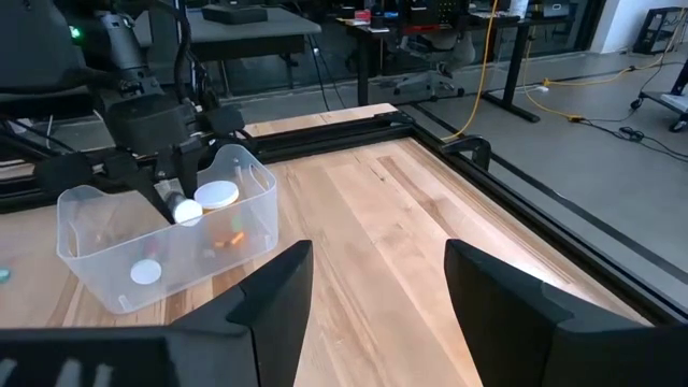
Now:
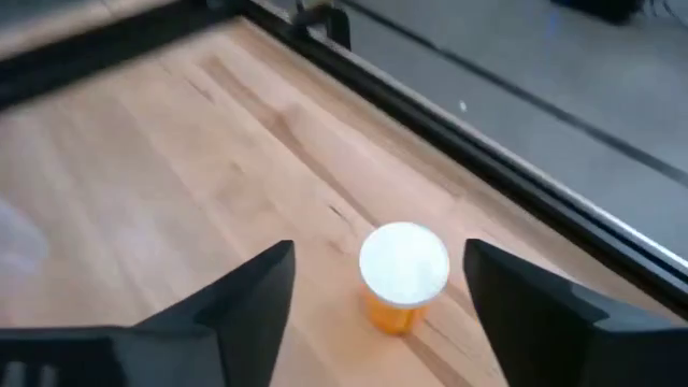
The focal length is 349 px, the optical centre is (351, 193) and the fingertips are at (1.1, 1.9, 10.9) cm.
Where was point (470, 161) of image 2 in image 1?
[578, 258]
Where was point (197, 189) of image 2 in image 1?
[371, 232]
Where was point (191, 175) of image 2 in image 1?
[368, 223]
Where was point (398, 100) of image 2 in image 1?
[523, 206]
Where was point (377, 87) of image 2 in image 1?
[506, 193]
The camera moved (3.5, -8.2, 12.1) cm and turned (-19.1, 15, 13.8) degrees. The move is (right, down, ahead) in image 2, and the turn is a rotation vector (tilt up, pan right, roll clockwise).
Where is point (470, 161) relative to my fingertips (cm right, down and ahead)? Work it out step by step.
In image 1: (578, 258)
Lens distortion: small
Corrected for the turn = (578, 258) rotated by (19.1, -15, -13.8) degrees = (462, 100)
Disparity in y = 100 - 161 = -61 px
Pixels from centre = 100 - 193 = -93 px
Depth = (focal length * move down - pixels from centre * move ahead) / disparity = (349 * (-8.2) - (-93) * 12.1) / (-61) = (-2861.8 - (-1125.3)) / (-61) = -1736.5 / (-61) = 28.5 cm
Right of the camera = (x - centre x) * depth / focal length = (470 - 351) * 28.5 / 349 = 9.7 cm
Down from the camera = (y - centre y) * depth / focal length = (161 - 193) * 28.5 / 349 = -2.6 cm
Offset = (right, down, depth) - fingertips = (9.7, -2.6, 28.5) - (1.1, 1.9, 10.9) = (8.6, -4.5, 17.6) cm
Would closing now pinch that exact spot? no
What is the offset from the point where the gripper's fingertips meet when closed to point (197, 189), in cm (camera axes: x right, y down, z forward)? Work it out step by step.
In image 1: (371, 232)
Lens distortion: small
Corrected for the turn = (371, 232) rotated by (19.1, -15, -13.8) degrees = (273, 120)
Disparity in x = 273 - 197 = 76 px
Pixels from centre = 273 - 351 = -78 px
Depth = (focal length * move right - pixels from centre * move ahead) / disparity = (349 * 3.5 - (-78) * 12.1) / 76 = (1221.5 - (-943.8)) / 76 = 2165.3 / 76 = 28.5 cm
Right of the camera = (x - centre x) * depth / focal length = (197 - 351) * 28.5 / 349 = -12.6 cm
Down from the camera = (y - centre y) * depth / focal length = (189 - 193) * 28.5 / 349 = -0.3 cm
Offset = (right, down, depth) - fingertips = (-12.6, -0.3, 28.5) - (1.1, 1.9, 10.9) = (-13.7, -2.2, 17.6) cm
Would closing now pinch that exact spot? no
